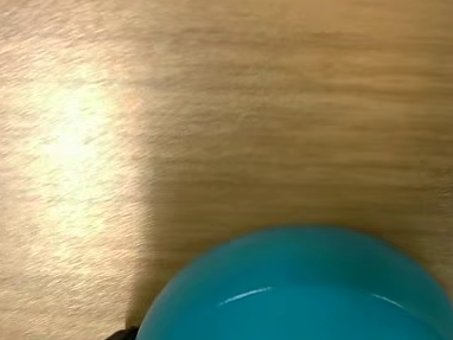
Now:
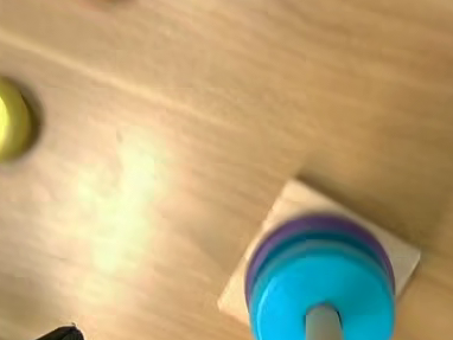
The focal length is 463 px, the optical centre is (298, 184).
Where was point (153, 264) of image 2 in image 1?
out of view
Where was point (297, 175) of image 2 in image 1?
out of view
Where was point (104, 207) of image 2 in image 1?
out of view
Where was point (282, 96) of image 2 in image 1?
out of view
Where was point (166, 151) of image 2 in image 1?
out of view
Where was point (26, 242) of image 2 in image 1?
out of view
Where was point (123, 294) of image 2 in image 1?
out of view
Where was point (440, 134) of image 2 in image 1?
out of view
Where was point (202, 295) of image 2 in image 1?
out of view
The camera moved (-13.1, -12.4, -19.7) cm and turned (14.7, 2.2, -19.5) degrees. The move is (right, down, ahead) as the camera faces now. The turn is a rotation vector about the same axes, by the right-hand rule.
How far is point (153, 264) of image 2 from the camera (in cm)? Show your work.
Same point in image 1: out of view, so can't triangulate
Estimated depth: about 27.1 cm
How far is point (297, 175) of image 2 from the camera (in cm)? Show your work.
Same point in image 1: out of view, so can't triangulate
Estimated depth: about 26.6 cm
